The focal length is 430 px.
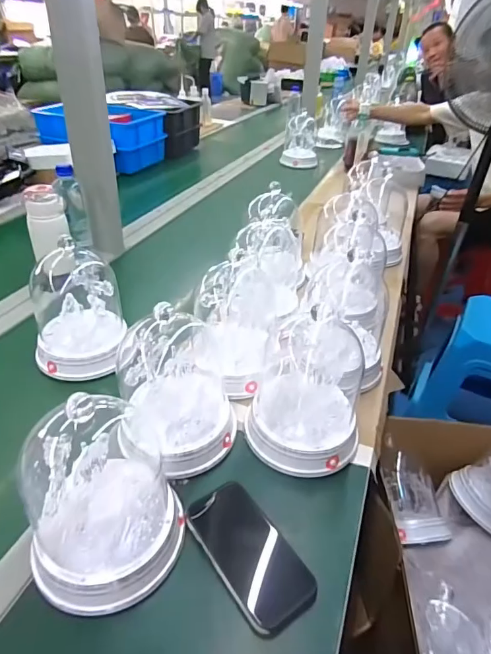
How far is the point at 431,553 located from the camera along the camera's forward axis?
0.815 m

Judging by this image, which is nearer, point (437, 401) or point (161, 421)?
point (161, 421)

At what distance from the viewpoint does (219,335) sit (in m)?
0.678

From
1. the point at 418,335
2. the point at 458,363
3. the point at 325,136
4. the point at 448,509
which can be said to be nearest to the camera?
the point at 448,509

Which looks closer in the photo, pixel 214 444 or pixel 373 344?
pixel 214 444

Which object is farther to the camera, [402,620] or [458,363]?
[458,363]

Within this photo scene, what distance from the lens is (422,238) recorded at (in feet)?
5.570

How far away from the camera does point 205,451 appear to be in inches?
20.82

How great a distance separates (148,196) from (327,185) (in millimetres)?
652

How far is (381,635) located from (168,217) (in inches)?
43.43

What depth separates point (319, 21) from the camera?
2.112 meters

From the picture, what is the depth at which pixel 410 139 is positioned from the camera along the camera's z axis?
2.200 metres

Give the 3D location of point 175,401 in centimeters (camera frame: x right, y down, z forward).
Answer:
(-8.9, 9.4, 54.7)

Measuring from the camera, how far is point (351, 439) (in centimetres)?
56.3

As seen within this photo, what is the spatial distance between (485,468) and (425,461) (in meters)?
0.110

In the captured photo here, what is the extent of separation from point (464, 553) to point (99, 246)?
97.4cm

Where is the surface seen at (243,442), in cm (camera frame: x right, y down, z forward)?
(-0.2, 15.6, 58.4)

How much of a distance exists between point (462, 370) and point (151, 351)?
42.52 inches

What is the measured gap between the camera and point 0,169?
1208 millimetres

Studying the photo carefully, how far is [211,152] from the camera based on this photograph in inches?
107.12

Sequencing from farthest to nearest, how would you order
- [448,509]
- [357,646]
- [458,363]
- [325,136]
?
[325,136] → [458,363] → [448,509] → [357,646]

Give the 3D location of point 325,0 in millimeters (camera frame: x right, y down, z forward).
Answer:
(386, -1572, 2073)

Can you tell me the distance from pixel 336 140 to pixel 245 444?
1.761m
